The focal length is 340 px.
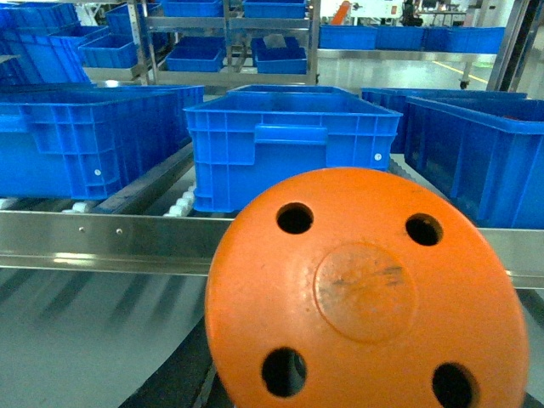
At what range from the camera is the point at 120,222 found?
0.50 m

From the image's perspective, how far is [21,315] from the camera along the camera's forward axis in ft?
2.65

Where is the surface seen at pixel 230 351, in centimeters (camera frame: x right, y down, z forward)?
(-1.0, 2.9, 7.1)

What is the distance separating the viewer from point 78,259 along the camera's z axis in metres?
0.54

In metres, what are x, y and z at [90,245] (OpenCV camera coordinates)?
(-0.289, 0.051, 0.524)

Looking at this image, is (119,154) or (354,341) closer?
(354,341)

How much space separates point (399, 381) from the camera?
0.07 m

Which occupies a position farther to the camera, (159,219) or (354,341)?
(159,219)

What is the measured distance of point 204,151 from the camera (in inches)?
20.32

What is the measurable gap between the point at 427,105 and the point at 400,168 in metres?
0.15

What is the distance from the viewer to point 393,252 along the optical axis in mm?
78

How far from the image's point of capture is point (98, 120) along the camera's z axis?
0.55 metres

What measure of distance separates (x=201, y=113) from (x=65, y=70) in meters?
0.99

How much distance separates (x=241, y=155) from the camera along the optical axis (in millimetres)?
514

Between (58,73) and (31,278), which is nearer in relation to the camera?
(31,278)

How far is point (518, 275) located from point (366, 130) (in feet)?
1.08

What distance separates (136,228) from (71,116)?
209 mm

